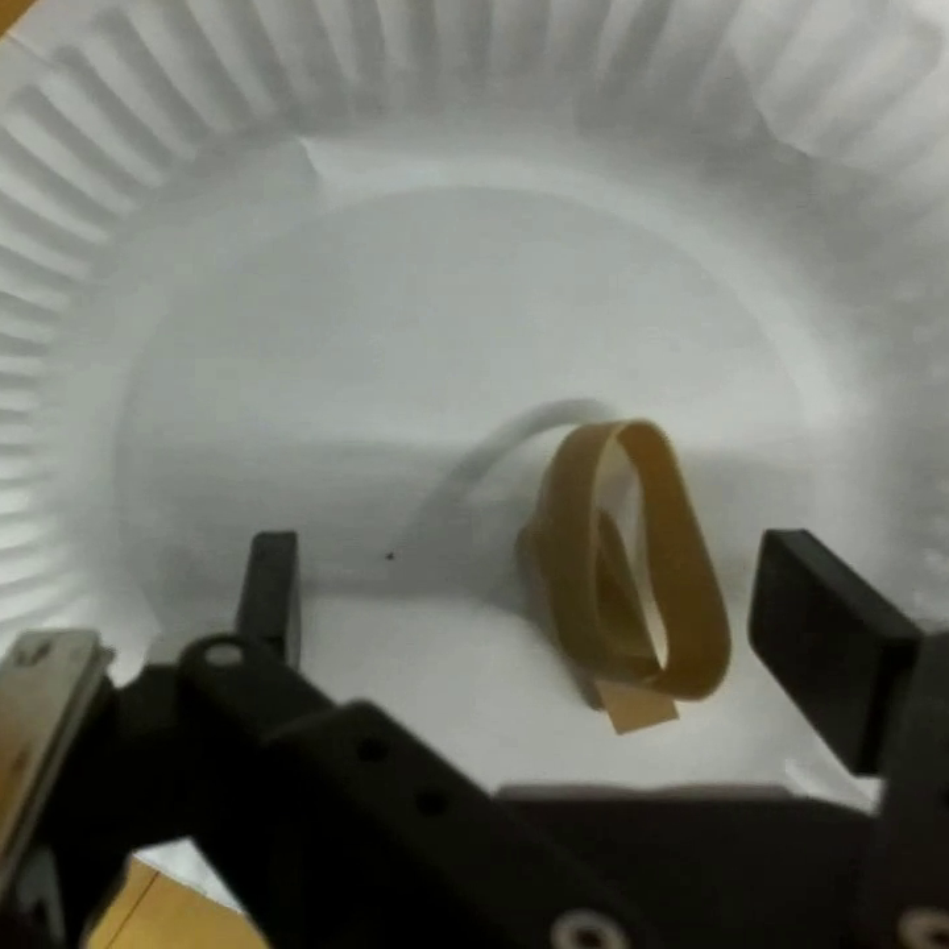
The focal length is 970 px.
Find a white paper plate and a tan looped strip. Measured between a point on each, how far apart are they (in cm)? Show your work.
White paper plate: pixel (319, 241), depth ≈ 16.7 cm
Tan looped strip: pixel (618, 641), depth ≈ 17.7 cm
Difference across the image ≈ 8.9 cm
Depth difference = 17.7 - 16.7 = 1.0 cm
Total distance = √(difference across the image² + depth difference²) = √(8.9² + 1.0²) = 9.0 cm
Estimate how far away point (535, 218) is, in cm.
16.1
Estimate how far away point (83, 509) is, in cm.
19.5
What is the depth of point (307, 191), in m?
0.163
